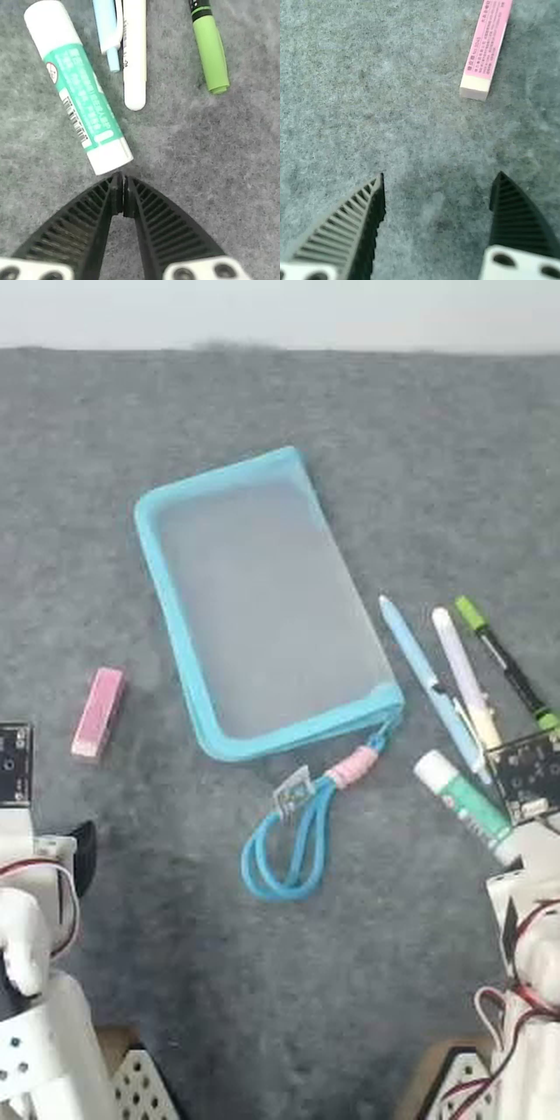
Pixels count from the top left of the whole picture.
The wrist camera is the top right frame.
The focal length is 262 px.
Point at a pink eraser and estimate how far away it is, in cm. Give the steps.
Location: (486, 46)
Edges: (471, 44), (499, 52)
Size in pixels = sqrt((499 - 471)**2 + (52 - 44)**2) = 29 px
Actual size ~ 1.5 cm
Depth = focal length * actual size / size in pixels = 262 * 1.5 / 29 = 13.6 cm
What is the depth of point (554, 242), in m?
0.082
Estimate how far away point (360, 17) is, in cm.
17.0
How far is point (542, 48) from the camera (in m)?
0.143
